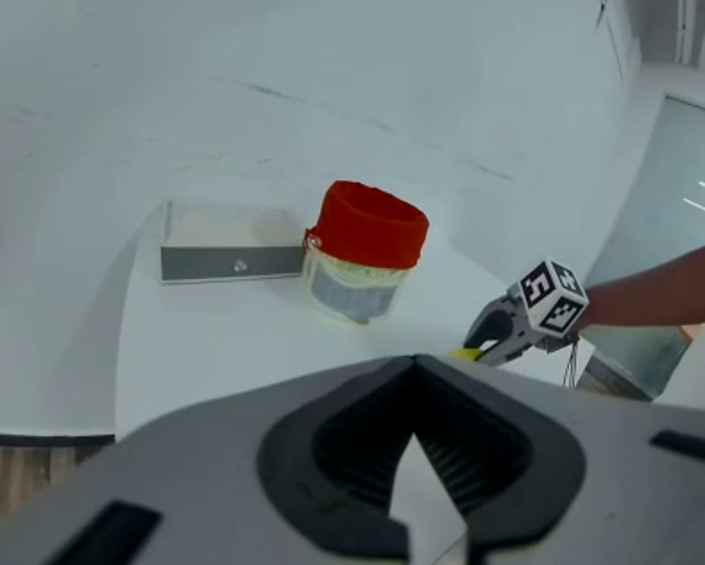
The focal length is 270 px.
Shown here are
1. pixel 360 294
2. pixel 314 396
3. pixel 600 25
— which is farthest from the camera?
pixel 600 25

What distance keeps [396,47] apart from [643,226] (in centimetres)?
244.2

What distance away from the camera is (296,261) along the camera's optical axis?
19.10 inches

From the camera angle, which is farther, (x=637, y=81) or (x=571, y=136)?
(x=637, y=81)

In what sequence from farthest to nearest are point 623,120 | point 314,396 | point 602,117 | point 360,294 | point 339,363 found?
point 623,120, point 602,117, point 360,294, point 339,363, point 314,396

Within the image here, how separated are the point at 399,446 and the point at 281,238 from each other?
0.413 m

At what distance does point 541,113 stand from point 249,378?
1.206 m

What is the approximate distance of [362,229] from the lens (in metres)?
0.369

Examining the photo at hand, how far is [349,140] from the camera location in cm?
52.9

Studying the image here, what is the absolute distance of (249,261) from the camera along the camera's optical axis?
0.440 meters

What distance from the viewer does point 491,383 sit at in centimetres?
8.6

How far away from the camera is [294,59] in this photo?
387 mm

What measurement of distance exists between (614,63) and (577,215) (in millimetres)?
1110

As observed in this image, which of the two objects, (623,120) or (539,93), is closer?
(539,93)

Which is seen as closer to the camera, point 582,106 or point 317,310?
point 317,310

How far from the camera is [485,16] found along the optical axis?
434 mm

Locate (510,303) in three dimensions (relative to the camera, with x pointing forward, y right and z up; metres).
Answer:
(0.375, 0.241, -0.040)

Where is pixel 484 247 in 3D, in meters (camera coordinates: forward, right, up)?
(1.051, 0.556, 0.137)

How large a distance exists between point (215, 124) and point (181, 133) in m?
0.060

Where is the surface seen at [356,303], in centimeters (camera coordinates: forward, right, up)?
(42.5, 0.7, -3.2)

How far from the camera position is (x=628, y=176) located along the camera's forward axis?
1.369 metres

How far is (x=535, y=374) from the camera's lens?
417 mm

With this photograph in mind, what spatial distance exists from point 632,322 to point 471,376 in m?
0.360
